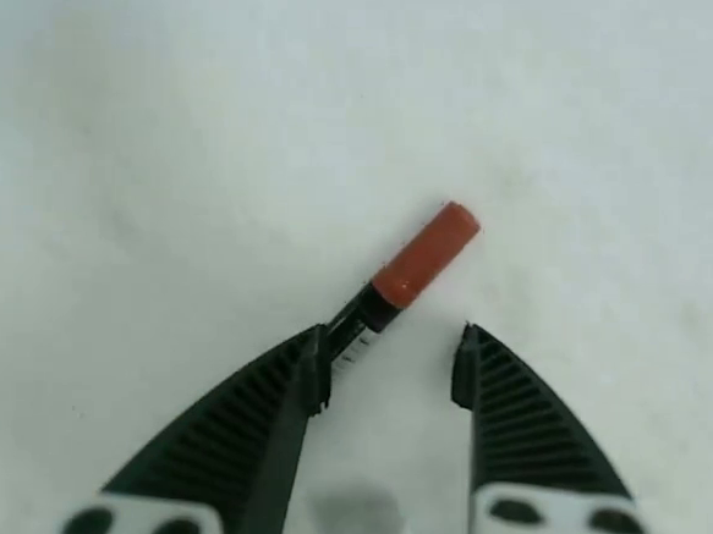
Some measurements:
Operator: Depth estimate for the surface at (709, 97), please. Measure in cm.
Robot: 13.0 centimetres
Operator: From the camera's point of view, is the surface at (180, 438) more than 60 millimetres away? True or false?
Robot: true
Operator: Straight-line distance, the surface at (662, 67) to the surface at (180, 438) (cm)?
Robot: 13.3 centimetres
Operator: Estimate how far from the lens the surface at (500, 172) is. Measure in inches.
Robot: 5.5 inches
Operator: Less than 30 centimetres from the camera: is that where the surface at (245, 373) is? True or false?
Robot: true
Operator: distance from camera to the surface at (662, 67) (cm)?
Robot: 13.0 centimetres
